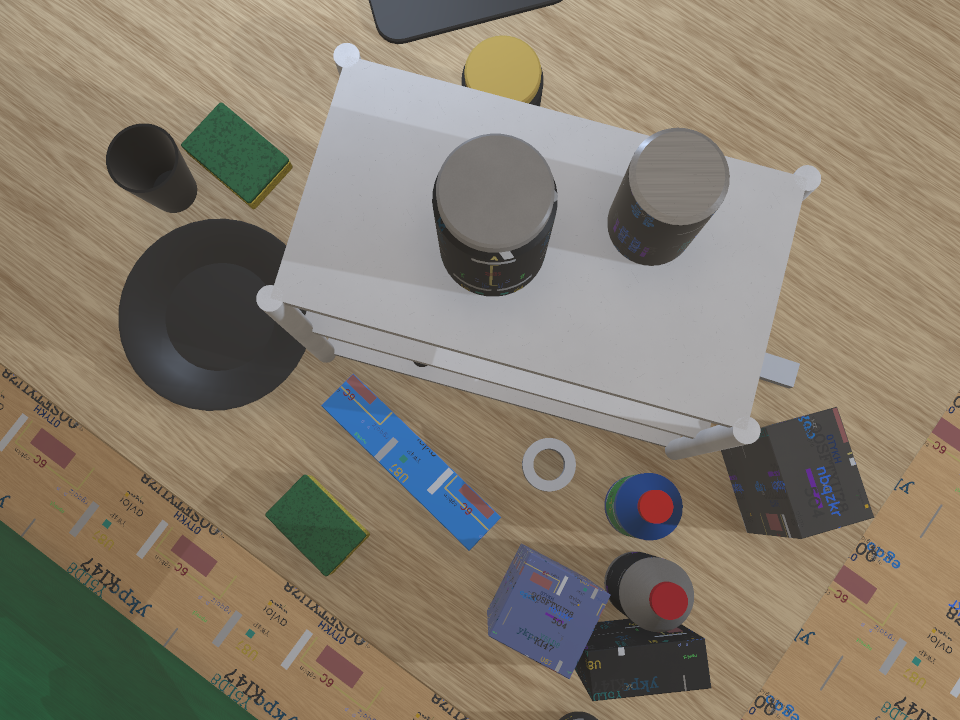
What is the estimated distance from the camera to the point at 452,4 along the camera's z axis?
42.85 inches

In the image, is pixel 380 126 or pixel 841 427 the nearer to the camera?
pixel 380 126

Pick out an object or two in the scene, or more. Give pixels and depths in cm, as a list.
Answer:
- bottle [649, 590]: 85.2 cm

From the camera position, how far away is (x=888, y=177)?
1.071 meters

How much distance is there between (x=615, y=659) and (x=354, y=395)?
1.186ft

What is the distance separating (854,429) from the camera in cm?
103.3

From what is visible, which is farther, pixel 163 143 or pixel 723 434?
pixel 163 143

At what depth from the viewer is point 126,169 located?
3.297ft

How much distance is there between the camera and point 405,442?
0.994m

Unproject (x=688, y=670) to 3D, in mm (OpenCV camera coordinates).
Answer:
(171, 255, 826)

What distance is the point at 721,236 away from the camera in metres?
0.772

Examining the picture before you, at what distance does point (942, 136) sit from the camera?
1.077 meters

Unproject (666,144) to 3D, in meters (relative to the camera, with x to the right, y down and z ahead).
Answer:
(0.122, -0.141, 0.656)

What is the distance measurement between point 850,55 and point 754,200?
42.1 cm

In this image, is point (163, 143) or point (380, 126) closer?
point (380, 126)

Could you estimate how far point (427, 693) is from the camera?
157.6cm

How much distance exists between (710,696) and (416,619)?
0.301m

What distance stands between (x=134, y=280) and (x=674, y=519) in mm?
593
